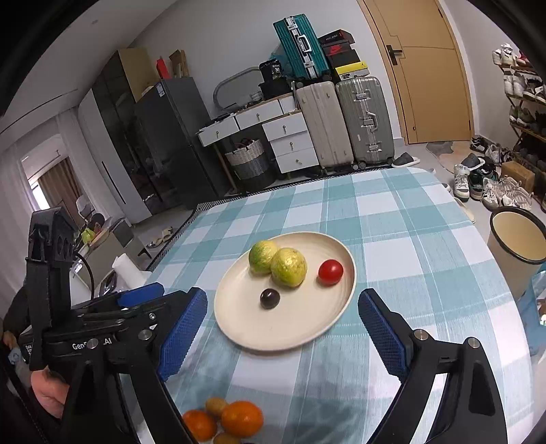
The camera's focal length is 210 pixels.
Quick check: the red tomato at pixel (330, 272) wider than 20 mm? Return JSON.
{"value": true}

